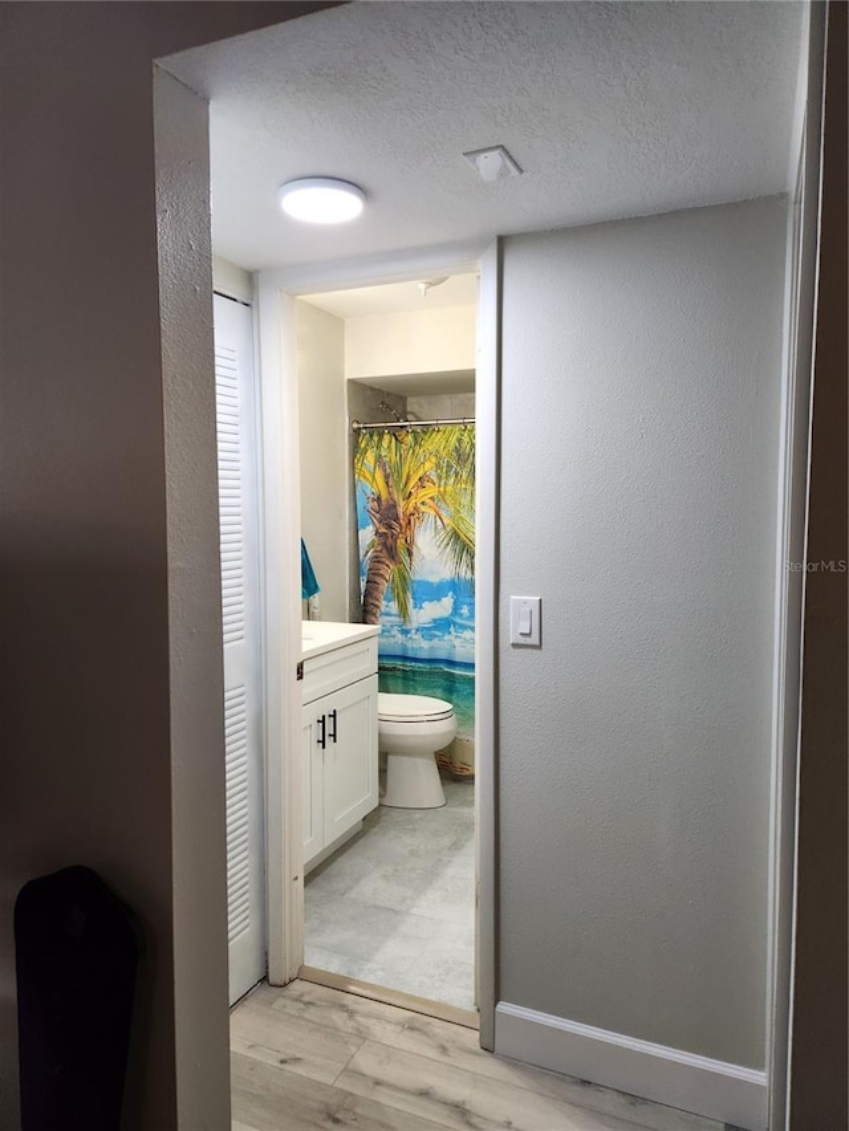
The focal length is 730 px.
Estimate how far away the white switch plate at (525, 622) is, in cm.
189.1
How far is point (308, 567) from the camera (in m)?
3.320
